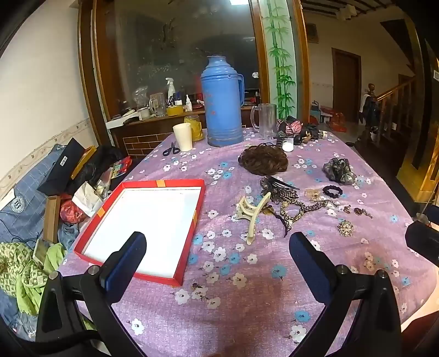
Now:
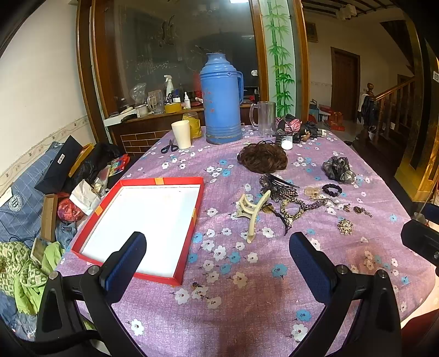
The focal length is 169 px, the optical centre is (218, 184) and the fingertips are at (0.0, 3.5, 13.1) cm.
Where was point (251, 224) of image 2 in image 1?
[251, 226]
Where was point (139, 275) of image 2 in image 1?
[140, 275]
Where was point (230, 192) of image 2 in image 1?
[230, 194]
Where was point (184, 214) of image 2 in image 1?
[184, 216]
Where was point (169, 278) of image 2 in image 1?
[169, 279]
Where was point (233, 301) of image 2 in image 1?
[232, 301]
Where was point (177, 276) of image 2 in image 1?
[178, 277]
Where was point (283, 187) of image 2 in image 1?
[283, 189]
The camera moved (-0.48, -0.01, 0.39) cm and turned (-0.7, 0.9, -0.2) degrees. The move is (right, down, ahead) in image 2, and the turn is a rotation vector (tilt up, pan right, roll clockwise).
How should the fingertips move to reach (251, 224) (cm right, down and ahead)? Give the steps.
In image 1: (251, 226)
Lens distortion: small
Corrected for the turn = (251, 226) rotated by (0.7, -0.9, 0.2) degrees = (248, 224)
Shift in x = 248 - 251 = -3 px, too small to triangulate
Estimated depth: about 28.5 cm
Right of the camera: about 5.8 cm
Down from the camera: about 7.1 cm
Offset = (right, down, depth) - fingertips = (5.8, 7.1, 28.5) - (0.0, 3.5, 13.1) = (5.8, 3.6, 15.4) cm
Between the fingers? no
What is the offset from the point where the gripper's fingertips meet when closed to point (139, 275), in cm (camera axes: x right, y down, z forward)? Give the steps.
In image 1: (140, 275)
Lens distortion: too large to triangulate
Estimated depth: about 21.9 cm
Right of the camera: about -12.6 cm
Down from the camera: about 14.5 cm
Offset = (right, down, depth) - fingertips = (-12.6, 14.5, 21.9) - (0.0, 3.5, 13.1) = (-12.6, 11.0, 8.8) cm
Between the fingers? no
